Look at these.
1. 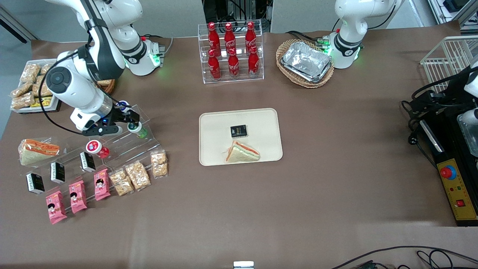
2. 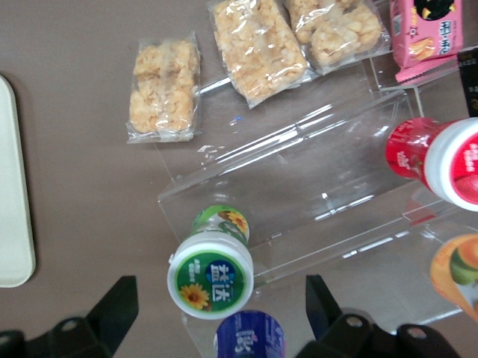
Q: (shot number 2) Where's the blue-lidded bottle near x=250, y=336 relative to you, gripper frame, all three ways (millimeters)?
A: 15 millimeters to the right; 51 millimeters down; 22 millimeters forward
